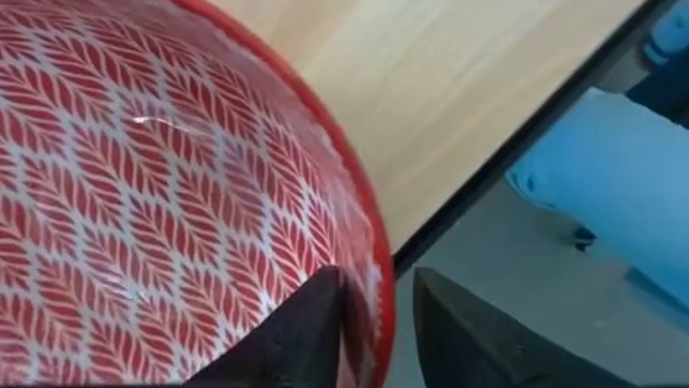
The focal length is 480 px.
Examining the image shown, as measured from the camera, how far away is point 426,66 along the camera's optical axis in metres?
0.190

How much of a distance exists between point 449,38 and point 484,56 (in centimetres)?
1.6

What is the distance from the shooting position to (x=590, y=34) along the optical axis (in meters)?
0.188

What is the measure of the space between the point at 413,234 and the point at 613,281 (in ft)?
3.359

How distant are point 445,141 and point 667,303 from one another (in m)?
0.529

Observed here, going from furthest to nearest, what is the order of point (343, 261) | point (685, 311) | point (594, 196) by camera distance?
point (685, 311) > point (594, 196) > point (343, 261)

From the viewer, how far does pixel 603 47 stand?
0.191 meters

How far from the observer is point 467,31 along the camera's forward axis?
0.186 metres

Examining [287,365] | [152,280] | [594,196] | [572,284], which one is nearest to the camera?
[287,365]

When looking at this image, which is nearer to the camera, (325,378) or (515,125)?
(325,378)

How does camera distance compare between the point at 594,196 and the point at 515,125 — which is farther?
the point at 594,196

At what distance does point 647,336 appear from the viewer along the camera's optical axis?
3.566ft

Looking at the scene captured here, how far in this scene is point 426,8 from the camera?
0.184 metres

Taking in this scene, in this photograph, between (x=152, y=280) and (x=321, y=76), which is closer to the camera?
(x=152, y=280)

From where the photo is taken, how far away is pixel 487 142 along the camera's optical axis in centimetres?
19.9

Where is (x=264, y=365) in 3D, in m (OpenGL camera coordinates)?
(-0.011, -0.022, -0.061)

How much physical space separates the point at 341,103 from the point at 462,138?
53 millimetres

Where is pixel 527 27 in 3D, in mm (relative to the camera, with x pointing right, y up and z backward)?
(71, 65, -186)

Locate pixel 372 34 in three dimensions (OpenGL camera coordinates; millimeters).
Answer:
(11, 62, -186)

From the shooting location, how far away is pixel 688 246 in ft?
1.510

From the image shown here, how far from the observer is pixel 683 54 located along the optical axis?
1.951 feet

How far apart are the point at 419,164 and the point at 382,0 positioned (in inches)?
2.62

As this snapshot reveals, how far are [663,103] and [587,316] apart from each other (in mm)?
656
